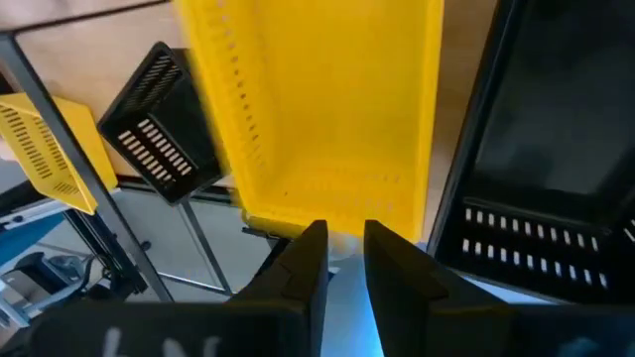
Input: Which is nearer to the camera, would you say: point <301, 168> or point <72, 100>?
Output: point <301, 168>
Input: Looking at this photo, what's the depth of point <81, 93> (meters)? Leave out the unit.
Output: 0.383
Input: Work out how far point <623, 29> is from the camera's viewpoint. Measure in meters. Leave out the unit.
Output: 0.150
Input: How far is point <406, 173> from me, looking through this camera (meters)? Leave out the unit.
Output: 0.222
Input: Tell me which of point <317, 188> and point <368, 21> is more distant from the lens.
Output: point <317, 188>
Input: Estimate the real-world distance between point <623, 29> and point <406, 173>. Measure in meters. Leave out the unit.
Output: 0.129
